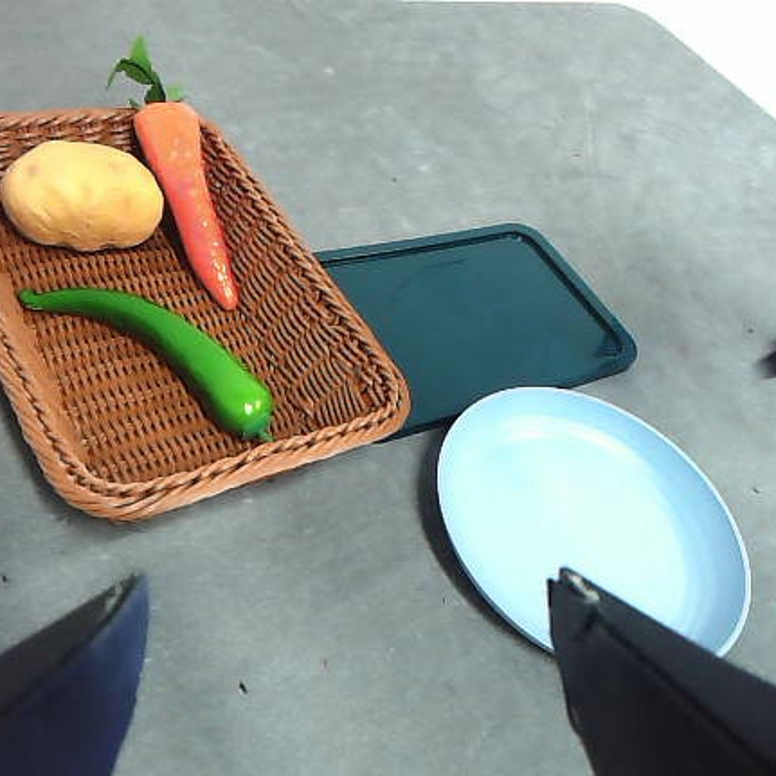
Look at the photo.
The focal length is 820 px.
**From the camera's view, which way would the carrot have to be slid to move it away from the gripper, left or right?
a) right
b) left**
b)

**Would the carrot survive a crop that discards the left half of the image?
a) yes
b) no**
b)

